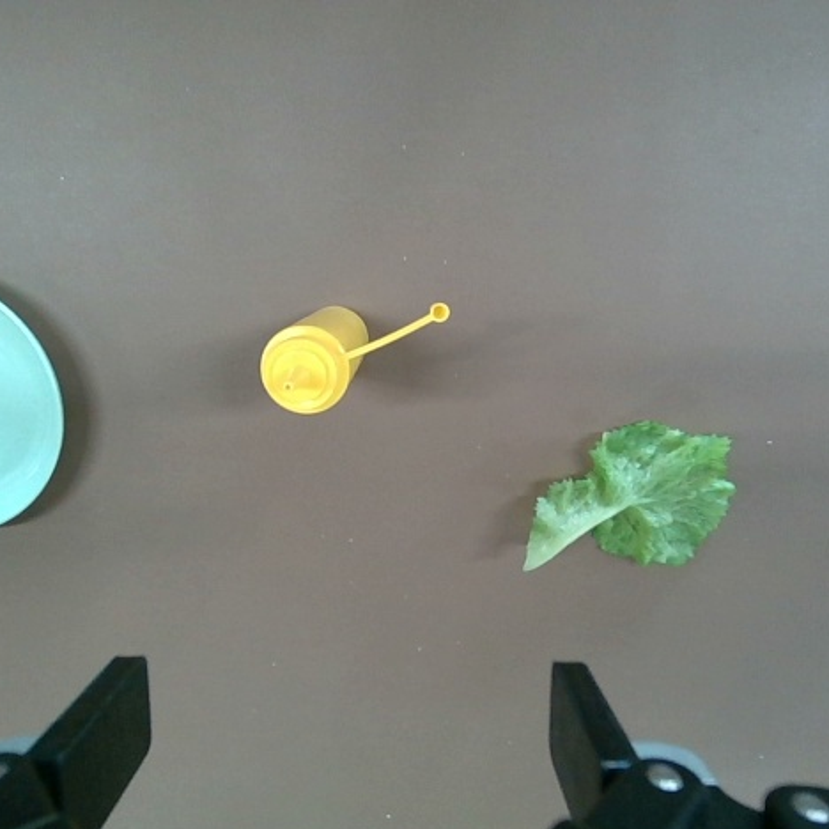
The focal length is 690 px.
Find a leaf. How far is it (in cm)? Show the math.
Position in the image: (654, 495)
Opposite edges: (543, 497), (735, 490)
Size in pixels = sqrt((735 - 543)^2 + (497 - 490)^2) = 192 px
Actual size ≈ 14.4 cm
Depth = focal length * actual size / size in pixels = 690 * 14.4 / 192 = 51.8 cm
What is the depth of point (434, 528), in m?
0.532
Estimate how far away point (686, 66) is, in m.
0.447
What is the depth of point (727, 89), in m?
0.450
